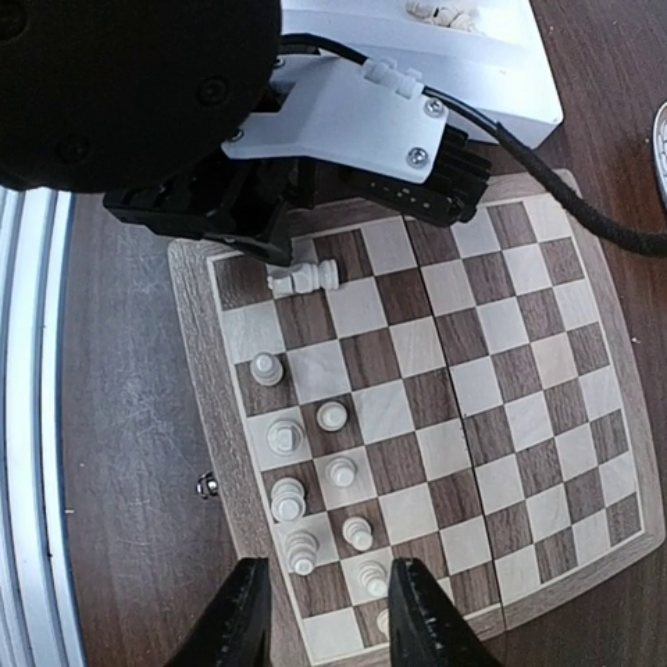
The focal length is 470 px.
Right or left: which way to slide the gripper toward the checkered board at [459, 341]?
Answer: Right.
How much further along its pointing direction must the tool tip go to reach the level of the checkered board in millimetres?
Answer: ~182 millimetres.
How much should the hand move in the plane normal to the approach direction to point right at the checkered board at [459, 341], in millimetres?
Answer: Right by 78 millimetres, down by 27 millimetres.
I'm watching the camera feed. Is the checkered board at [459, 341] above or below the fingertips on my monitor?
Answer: Above.
